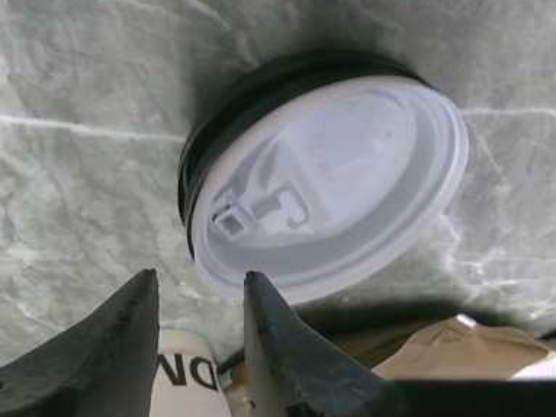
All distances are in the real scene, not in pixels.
Straight-line distance, the point at (x=82, y=73) to the point at (x=481, y=374): 11.7 inches.
The camera depth at the point at (x=82, y=73) is 6.3 inches.
Comparing the point at (x=108, y=193) with the point at (x=76, y=53), the object at greater depth is the point at (x=108, y=193).
Along the camera's viewing axis, the point at (x=48, y=34) is 5.8 inches out.
The depth of the point at (x=305, y=26) is 6.5 inches.
The Euclidean distance from the point at (x=76, y=53) to the point at (x=532, y=87) measures 6.0 inches.
Of the point at (x=481, y=374) and the point at (x=532, y=87), the one nearer the lens is the point at (x=532, y=87).
